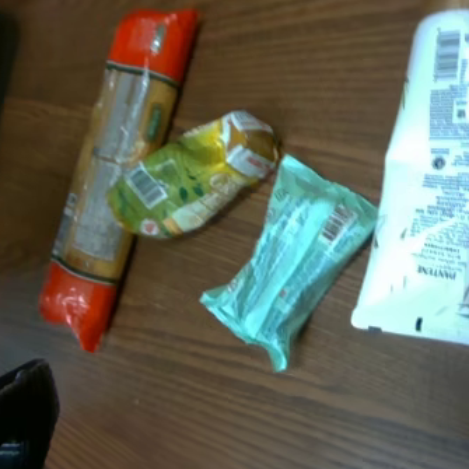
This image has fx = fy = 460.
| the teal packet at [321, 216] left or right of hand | Right. |
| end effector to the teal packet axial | 8.1 inches. |
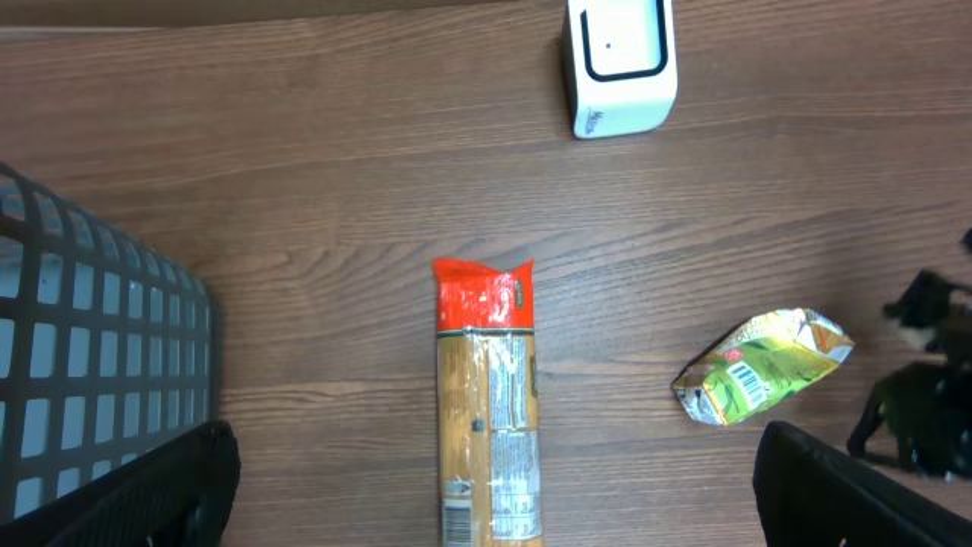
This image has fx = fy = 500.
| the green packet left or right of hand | Right. |
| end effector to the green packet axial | 10.6 inches. |
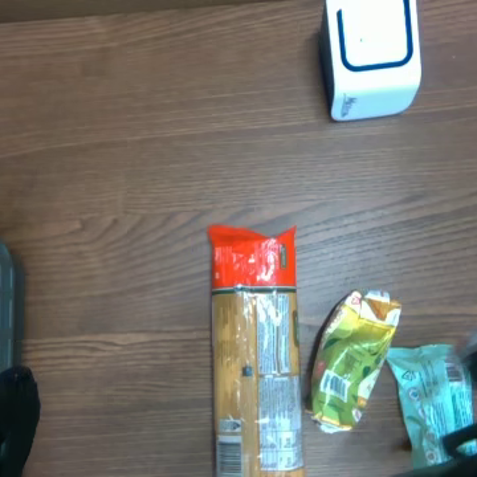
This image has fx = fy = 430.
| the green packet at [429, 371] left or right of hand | Right. |
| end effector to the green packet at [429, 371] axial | 9.9 inches. |
